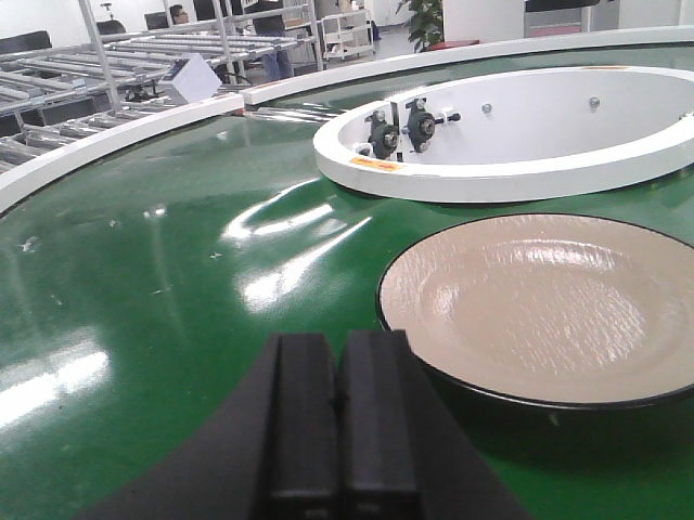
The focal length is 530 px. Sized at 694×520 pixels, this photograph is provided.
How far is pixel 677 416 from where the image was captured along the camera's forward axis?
11.51 inches

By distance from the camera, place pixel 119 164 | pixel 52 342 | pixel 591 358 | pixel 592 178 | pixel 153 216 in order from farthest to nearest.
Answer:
pixel 119 164 → pixel 153 216 → pixel 592 178 → pixel 52 342 → pixel 591 358

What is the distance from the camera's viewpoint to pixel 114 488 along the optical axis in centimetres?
30.9

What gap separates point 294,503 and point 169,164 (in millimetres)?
940

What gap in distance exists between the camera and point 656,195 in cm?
54.4

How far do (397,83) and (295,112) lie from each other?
0.30 m

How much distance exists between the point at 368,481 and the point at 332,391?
23 millimetres

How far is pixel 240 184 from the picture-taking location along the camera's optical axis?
790mm

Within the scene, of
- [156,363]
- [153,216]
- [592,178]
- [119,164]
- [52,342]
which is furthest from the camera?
[119,164]

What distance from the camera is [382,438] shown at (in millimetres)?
85

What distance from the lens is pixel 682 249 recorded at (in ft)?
1.19

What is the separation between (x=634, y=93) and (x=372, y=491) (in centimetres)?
102.7

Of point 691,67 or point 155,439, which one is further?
point 691,67

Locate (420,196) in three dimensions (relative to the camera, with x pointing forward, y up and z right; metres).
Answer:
(0.611, 0.044, 0.097)

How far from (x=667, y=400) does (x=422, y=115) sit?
32.19 inches

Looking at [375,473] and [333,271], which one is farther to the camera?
[333,271]

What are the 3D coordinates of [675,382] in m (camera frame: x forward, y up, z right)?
(0.272, -0.075, 0.171)

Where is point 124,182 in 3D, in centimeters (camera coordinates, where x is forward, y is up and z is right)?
(89.5, 8.8, -35.1)

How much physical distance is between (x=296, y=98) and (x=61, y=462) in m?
1.16

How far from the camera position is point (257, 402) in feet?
0.30

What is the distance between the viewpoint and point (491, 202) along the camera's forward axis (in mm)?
579

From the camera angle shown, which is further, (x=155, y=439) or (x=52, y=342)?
(x=52, y=342)

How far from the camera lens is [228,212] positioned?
69.0 cm
